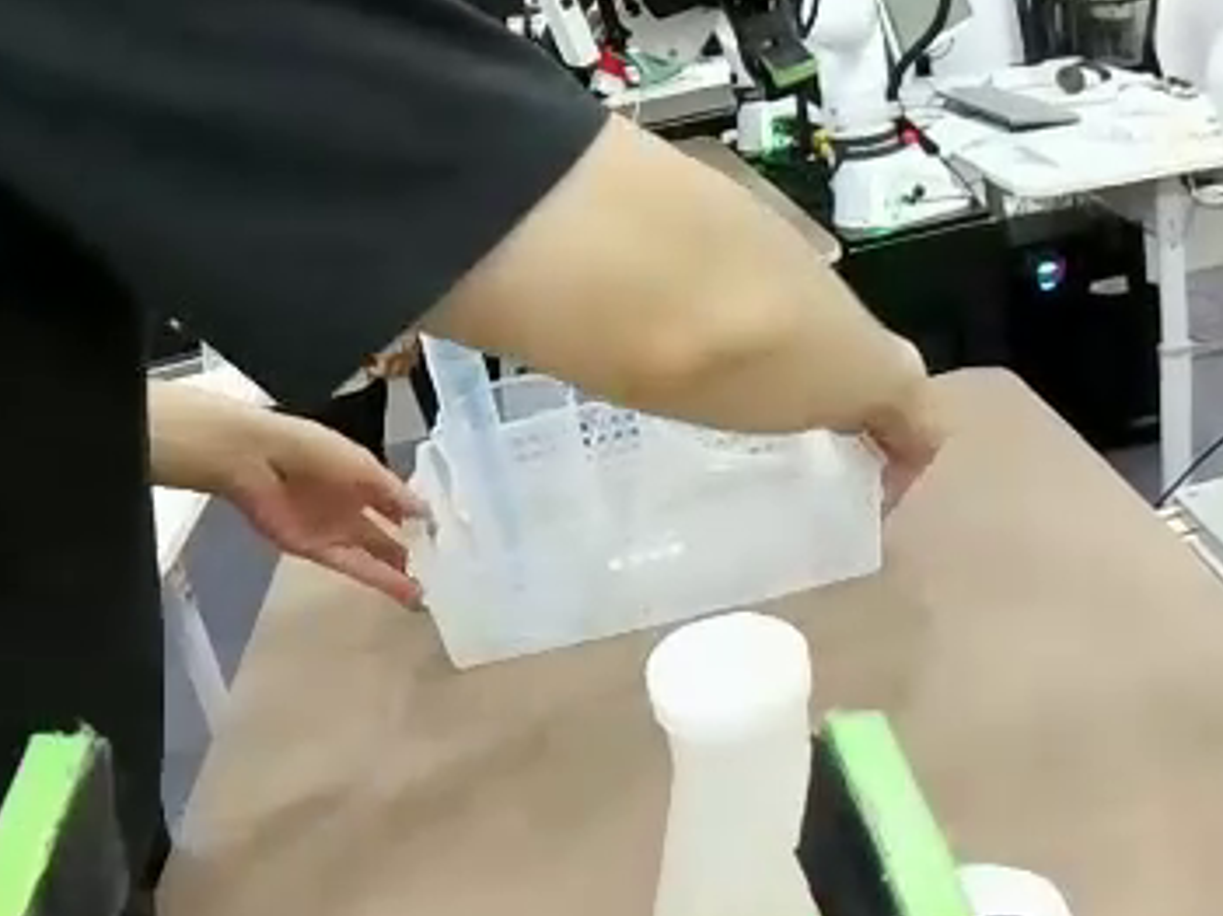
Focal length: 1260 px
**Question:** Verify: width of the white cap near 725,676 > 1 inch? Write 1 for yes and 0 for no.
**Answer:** 1

